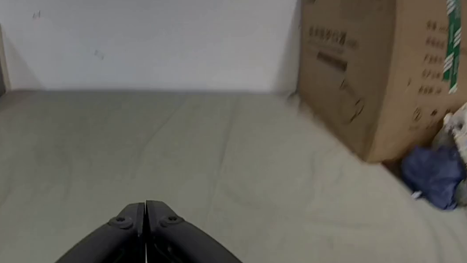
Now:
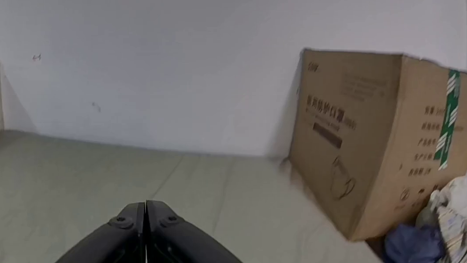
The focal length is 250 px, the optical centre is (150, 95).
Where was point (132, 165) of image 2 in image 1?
[138, 105]
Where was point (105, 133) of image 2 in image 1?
[110, 80]
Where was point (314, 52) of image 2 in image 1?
out of view
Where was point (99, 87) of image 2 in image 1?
[100, 35]
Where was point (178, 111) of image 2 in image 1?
[180, 51]
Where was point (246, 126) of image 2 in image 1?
[250, 63]
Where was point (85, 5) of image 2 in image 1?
out of view
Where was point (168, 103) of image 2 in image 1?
[170, 43]
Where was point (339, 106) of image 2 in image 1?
[340, 29]
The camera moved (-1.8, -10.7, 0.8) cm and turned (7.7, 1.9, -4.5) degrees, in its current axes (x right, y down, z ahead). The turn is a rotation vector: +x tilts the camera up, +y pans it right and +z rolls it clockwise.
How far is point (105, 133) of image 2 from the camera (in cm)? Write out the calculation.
In image 1: (110, 80)
Lens distortion: small
Corrected for the turn = (110, 80) rotated by (-7.7, -1.9, 4.5) degrees = (101, 110)
Disparity in y = 110 − 133 = -23 px
Pixels from centre = 110 − 95 = 15 px
Depth = (focal length × move down − pixels from centre × move ahead) ÷ disparity = (250 × (-10.7) − 15 × 0.8) ÷ (-23) = (-2675 − 12) ÷ (-23) = -2687 ÷ (-23) = 116.8 cm
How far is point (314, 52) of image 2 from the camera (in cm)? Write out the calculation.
In image 1: out of view, so can't triangulate
Depth ≈ 86.0 cm
